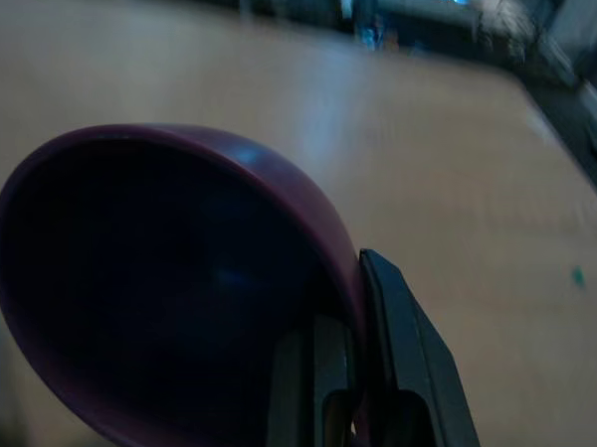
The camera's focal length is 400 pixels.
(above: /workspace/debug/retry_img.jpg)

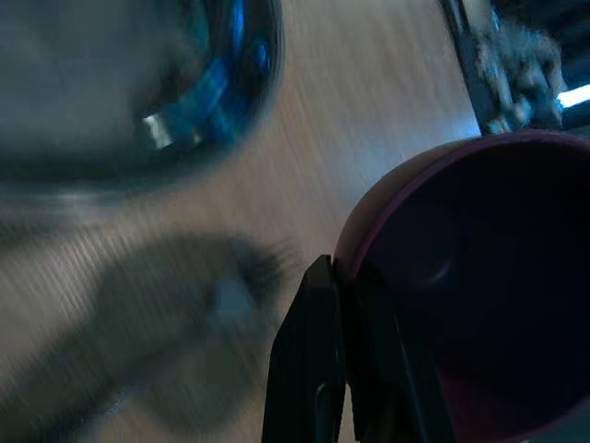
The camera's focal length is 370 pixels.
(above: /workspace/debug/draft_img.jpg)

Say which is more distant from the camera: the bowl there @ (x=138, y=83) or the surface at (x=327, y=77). the surface at (x=327, y=77)
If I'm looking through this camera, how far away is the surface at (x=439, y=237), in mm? ~149 millimeters
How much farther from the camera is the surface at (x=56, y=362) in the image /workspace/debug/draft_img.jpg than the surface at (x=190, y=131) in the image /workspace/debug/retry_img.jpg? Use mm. 58 millimeters
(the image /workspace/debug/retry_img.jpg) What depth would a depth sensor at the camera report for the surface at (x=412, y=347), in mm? ~69 millimeters
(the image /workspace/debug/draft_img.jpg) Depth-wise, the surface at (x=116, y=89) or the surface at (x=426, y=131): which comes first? the surface at (x=116, y=89)
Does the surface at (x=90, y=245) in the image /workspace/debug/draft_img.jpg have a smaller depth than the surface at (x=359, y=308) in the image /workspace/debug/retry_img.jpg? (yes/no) no
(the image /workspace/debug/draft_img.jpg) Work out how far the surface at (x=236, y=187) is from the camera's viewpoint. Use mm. ~209 millimeters
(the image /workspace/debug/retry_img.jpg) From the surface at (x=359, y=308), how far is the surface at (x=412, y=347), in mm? ~12 millimeters
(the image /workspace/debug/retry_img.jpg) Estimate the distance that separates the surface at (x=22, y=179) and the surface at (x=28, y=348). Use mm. ~43 millimeters
